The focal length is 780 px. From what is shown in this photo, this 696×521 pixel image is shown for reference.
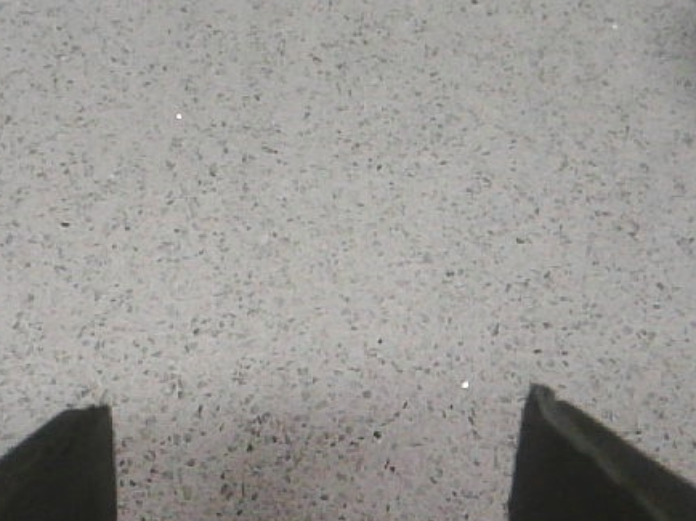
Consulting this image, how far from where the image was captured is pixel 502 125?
1.057ft

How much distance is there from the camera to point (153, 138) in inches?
11.52

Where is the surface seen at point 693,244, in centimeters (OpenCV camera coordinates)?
(13.2, -0.6, 31.0)

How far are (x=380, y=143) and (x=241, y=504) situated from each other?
14.6cm

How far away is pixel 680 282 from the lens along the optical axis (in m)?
0.301

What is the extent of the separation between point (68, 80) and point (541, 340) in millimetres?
201

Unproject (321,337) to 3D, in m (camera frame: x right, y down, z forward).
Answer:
(-0.009, 0.026, 0.267)

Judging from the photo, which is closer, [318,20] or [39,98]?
[39,98]

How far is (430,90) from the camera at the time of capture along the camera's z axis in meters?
0.324

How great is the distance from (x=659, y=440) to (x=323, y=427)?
11.4cm

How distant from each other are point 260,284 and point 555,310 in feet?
0.349

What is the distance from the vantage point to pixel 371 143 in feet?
1.009

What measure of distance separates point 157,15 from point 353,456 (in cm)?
19.4

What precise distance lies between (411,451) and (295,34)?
0.177 metres

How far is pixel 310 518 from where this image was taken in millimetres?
239

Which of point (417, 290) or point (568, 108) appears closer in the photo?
point (417, 290)

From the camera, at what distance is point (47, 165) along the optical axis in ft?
0.919

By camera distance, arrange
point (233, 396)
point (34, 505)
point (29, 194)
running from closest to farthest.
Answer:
1. point (34, 505)
2. point (233, 396)
3. point (29, 194)

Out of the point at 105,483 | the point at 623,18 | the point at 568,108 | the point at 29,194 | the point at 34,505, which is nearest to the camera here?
the point at 34,505

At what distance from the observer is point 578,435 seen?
0.326 feet

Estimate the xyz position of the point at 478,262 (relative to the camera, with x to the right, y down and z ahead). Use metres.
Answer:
(0.048, 0.001, 0.291)

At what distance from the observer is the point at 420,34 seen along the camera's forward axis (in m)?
0.338
